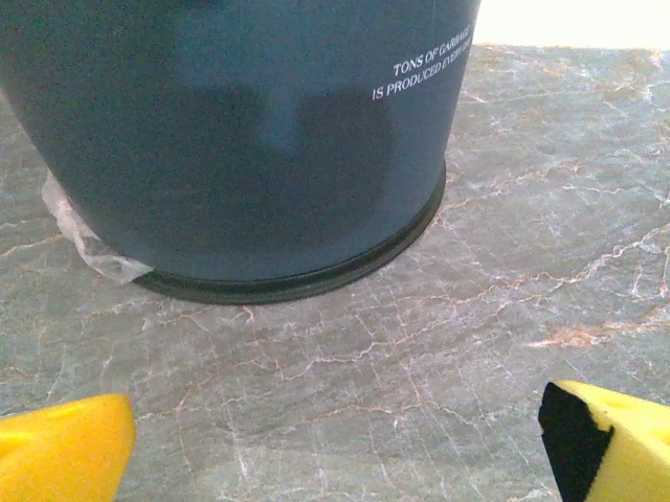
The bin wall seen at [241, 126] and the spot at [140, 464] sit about 12.7 cm from each other.
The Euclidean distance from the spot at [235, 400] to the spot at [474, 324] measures 11.1 cm.
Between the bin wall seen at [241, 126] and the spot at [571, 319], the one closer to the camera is the bin wall seen at [241, 126].
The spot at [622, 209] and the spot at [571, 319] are 9.5 cm apart.
